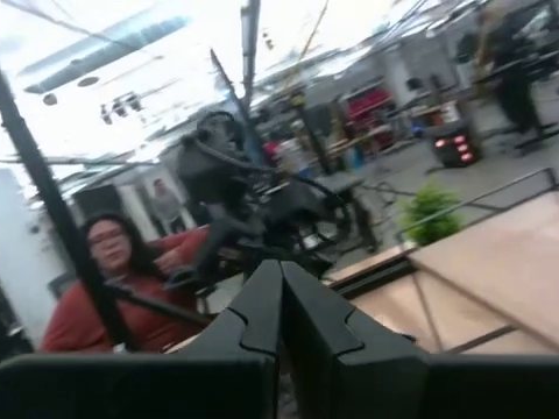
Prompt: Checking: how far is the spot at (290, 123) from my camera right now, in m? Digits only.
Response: 1.75

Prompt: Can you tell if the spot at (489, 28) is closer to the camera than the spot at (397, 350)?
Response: no

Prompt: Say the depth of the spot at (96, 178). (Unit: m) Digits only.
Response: 4.08

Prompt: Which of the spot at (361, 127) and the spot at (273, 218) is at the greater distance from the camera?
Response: spot at (361, 127)

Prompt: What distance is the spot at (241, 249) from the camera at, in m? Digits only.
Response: 0.38

